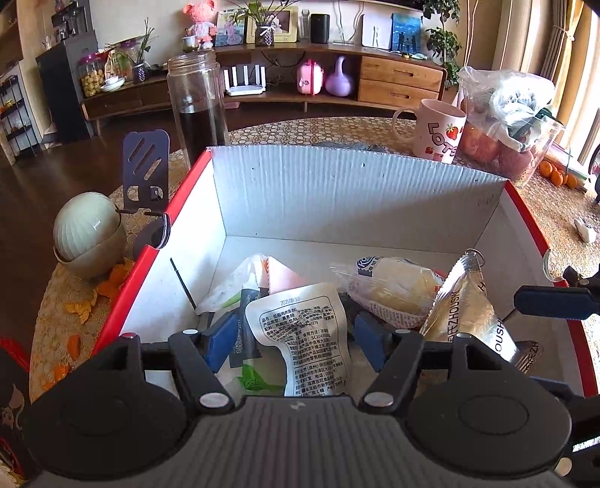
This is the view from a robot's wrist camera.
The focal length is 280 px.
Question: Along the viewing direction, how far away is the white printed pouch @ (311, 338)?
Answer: roughly 6.8 inches

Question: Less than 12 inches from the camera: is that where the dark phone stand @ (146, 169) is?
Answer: yes

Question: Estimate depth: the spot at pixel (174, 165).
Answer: roughly 15.3 inches

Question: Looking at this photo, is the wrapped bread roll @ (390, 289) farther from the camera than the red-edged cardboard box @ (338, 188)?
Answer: no

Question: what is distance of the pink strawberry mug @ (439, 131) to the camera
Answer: roughly 14.3 inches

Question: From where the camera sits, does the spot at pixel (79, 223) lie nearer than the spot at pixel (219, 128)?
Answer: yes

